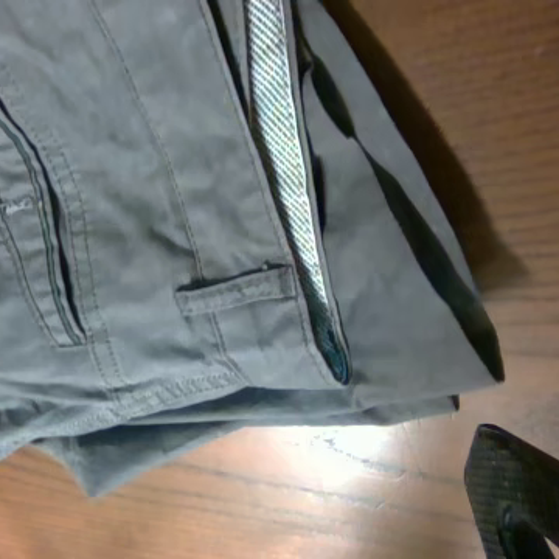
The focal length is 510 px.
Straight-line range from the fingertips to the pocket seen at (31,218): 16.9 cm.
